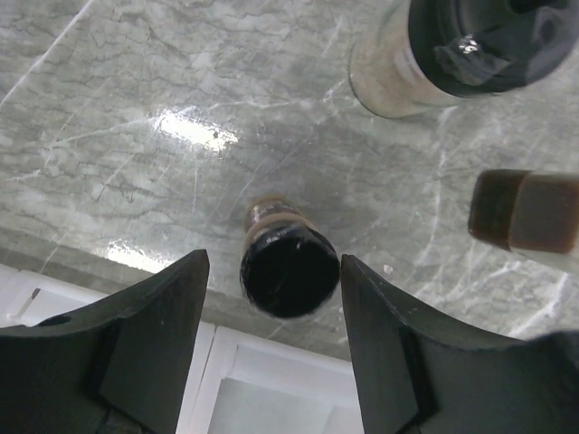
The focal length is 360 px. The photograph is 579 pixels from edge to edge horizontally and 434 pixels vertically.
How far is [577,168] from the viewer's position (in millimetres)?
266

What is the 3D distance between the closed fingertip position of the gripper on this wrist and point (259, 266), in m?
0.011

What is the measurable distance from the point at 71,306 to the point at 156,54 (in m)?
0.160

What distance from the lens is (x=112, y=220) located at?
0.764 ft

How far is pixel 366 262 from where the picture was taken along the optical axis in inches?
10.20

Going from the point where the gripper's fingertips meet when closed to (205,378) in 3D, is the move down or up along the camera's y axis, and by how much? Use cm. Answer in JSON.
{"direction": "down", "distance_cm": 7.4}

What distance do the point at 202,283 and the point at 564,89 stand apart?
0.286m

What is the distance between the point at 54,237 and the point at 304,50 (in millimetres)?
204

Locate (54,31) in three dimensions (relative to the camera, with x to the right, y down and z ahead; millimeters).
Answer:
(-140, -113, 210)

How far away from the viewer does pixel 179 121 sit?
22.7cm

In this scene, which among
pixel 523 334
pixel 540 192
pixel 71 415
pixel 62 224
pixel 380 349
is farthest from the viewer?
pixel 523 334

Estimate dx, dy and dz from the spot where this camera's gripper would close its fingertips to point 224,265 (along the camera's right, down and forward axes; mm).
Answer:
(-38, 14, 98)

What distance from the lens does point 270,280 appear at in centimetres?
14.1

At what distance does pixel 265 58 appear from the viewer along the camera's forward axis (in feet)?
0.742

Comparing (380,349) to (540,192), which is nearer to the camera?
(380,349)

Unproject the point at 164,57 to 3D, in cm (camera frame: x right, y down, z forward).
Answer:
(-7.7, -10.1, 21.9)

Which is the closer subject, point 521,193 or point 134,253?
point 521,193

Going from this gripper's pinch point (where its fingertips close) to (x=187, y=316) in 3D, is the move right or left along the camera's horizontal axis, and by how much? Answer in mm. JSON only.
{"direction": "left", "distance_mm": 28}

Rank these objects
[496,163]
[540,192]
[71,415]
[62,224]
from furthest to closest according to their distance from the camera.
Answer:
[496,163] > [62,224] > [540,192] > [71,415]

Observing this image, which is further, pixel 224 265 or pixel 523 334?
pixel 523 334

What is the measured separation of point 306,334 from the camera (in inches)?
10.41

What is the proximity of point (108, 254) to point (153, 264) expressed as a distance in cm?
3.0

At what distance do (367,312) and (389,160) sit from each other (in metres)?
0.168

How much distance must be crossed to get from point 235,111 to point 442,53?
133 millimetres

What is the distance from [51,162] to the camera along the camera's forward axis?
8.75 inches

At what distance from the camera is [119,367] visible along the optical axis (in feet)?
0.239

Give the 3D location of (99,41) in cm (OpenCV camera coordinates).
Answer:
(-11.5, -10.9, 21.4)
